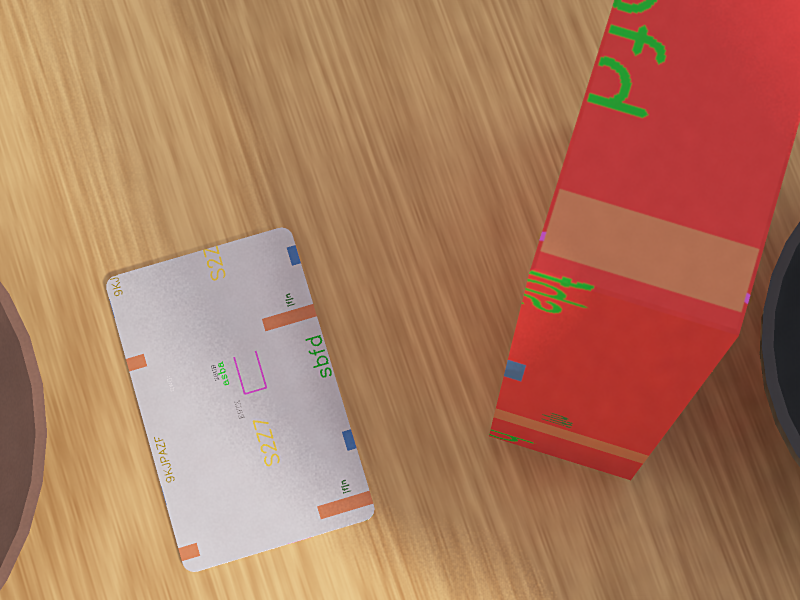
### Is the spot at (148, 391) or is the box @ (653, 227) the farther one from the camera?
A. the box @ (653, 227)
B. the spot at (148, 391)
B

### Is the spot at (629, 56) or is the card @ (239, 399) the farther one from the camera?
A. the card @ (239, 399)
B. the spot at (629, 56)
A

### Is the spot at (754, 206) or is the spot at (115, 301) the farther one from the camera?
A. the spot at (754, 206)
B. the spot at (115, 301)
B

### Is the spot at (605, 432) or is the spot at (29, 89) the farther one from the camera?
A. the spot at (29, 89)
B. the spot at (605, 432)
A

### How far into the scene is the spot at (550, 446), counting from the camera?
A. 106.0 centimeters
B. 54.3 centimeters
B

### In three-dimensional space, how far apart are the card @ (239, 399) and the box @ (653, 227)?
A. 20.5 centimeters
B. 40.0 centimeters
A

